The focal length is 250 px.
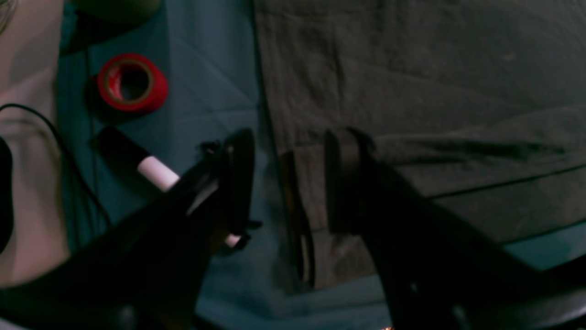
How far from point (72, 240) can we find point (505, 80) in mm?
397

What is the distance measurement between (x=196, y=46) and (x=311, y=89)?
10.7cm

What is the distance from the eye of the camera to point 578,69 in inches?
9.01

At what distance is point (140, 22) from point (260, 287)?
0.246m

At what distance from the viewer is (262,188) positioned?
20.8cm

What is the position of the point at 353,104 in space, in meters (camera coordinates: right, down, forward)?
(0.049, -0.055, 0.217)

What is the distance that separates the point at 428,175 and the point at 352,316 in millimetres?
136

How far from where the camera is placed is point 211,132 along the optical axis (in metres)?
0.210

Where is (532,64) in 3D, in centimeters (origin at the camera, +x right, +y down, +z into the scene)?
(21.8, -9.6, 22.7)

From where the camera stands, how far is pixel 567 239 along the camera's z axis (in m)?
0.215

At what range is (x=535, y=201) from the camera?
217 millimetres

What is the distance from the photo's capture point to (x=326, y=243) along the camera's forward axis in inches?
8.12

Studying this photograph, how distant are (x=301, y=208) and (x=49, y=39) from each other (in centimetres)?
26.5

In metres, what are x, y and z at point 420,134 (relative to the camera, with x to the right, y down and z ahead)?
(0.108, -0.029, 0.218)

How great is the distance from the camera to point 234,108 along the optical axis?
0.698ft

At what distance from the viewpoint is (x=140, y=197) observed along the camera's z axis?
0.661 feet

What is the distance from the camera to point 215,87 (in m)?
0.214

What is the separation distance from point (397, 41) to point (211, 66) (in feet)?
0.550
